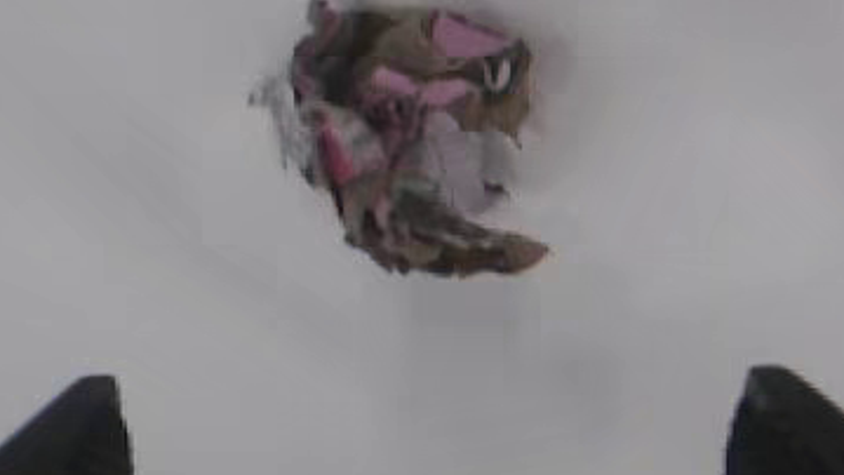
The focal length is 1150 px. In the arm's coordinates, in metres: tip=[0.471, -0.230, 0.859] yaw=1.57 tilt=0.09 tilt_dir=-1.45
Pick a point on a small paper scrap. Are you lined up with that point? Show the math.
Small paper scrap: at (389, 102)
Going straight down, the gripper lands at: (445, 206)
Error right in the picture ≈ -0.009 m
Error up in the picture ≈ 0.013 m
Picture right, in the arm's axes = (cos(yaw), sin(yaw)) = (cos(1.57), sin(1.57)) = (0.001, 1.000)
Picture up, in the arm's axes = (-sin(yaw), cos(yaw)) = (-1.000, 0.001)
Move = error right × picture right + error up × picture up = -0.009 × (0.001, 1.000) + 0.013 × (-1.000, 0.001) = (-0.013, -0.009) m
Goal = tip + move = (0.471, -0.230) + (-0.013, -0.009) = (0.458, -0.239) m
Distance to move = √((-0.013)² + (-0.009)²) = 0.016 m
Lined up (within 0.02 m)? 0.016 < 0.02, so yes
